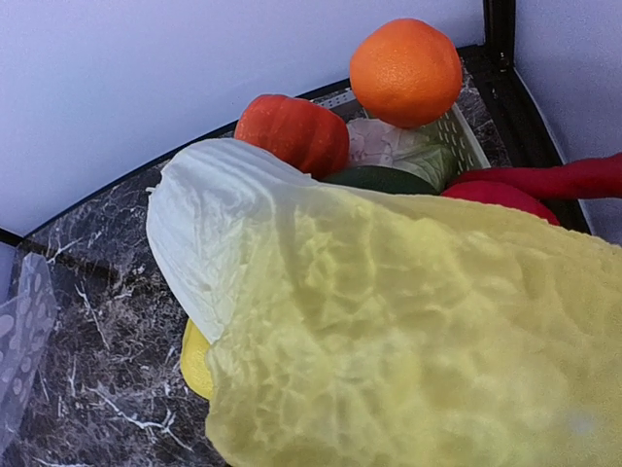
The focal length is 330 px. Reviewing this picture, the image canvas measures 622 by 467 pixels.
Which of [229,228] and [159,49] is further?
[159,49]

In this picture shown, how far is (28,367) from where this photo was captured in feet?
1.618

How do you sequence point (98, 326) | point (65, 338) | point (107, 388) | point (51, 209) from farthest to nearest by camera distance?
point (51, 209), point (65, 338), point (98, 326), point (107, 388)

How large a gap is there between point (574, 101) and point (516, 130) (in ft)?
0.247

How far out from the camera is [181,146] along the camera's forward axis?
0.490 m

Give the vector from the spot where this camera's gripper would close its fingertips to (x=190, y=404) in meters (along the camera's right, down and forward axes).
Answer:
(-0.119, 0.129, 0.216)

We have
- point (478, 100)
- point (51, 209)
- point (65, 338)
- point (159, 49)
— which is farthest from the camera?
point (51, 209)

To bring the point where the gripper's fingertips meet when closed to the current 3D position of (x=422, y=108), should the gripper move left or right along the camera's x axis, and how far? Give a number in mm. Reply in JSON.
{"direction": "right", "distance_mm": 71}

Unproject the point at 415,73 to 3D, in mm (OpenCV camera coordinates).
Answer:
(64, -91, 167)

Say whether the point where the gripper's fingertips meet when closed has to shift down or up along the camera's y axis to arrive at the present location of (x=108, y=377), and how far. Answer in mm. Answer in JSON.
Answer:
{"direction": "down", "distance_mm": 145}

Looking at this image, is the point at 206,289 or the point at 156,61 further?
the point at 156,61

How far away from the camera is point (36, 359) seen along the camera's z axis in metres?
0.484

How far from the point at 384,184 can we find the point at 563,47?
0.780ft

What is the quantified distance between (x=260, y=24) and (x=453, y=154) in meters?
0.255

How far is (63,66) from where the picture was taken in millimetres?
318

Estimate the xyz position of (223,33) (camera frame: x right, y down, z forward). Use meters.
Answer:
(-0.090, -0.227, 0.324)

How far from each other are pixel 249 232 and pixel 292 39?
32.7 centimetres

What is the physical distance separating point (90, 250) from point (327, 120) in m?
0.482

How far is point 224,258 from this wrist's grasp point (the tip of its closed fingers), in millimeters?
52

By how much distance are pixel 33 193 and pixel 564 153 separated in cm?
90.7

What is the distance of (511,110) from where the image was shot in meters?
0.295

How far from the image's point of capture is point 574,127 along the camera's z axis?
8.99 inches

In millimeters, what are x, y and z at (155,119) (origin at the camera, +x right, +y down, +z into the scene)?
(-215, -168, 435)

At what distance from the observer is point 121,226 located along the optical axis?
46.7 centimetres

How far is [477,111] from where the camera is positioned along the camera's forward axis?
28.6 centimetres

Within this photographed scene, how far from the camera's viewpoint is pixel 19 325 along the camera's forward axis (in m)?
0.561

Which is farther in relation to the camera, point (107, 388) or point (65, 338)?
point (65, 338)
